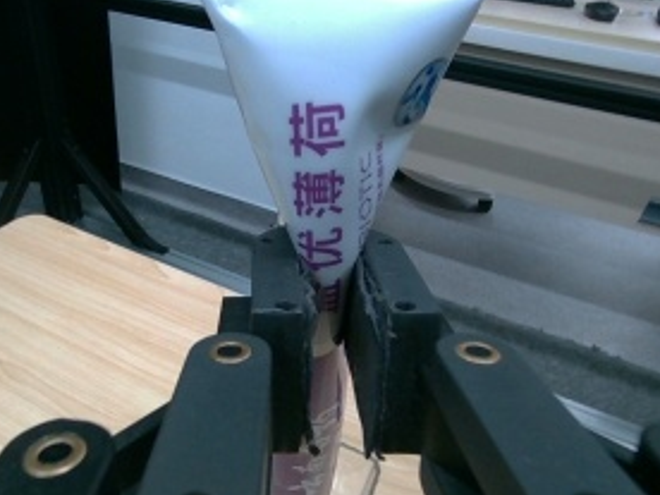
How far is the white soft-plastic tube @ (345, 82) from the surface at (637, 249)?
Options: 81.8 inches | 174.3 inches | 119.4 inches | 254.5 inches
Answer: 81.8 inches
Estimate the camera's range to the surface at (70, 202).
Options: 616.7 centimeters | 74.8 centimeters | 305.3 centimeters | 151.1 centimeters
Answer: 151.1 centimeters
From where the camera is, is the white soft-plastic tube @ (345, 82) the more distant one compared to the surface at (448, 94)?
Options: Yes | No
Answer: No
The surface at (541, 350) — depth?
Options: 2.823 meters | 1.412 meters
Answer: 1.412 meters
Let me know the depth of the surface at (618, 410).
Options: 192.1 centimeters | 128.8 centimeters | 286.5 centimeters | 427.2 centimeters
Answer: 128.8 centimeters
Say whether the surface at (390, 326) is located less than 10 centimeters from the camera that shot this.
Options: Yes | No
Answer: Yes
